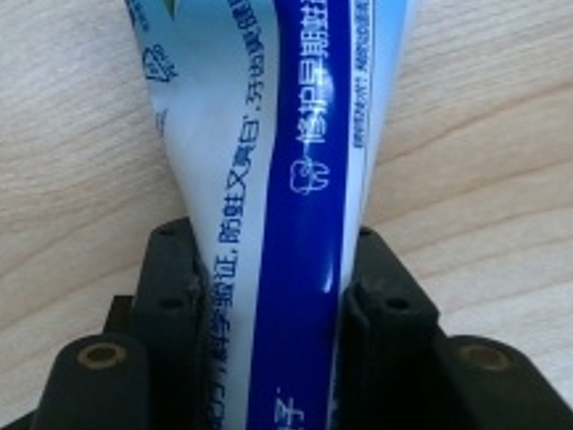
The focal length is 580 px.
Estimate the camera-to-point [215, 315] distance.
3.0 inches.
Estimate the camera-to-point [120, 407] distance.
2.3 inches.
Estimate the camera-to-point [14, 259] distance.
4.5 inches.
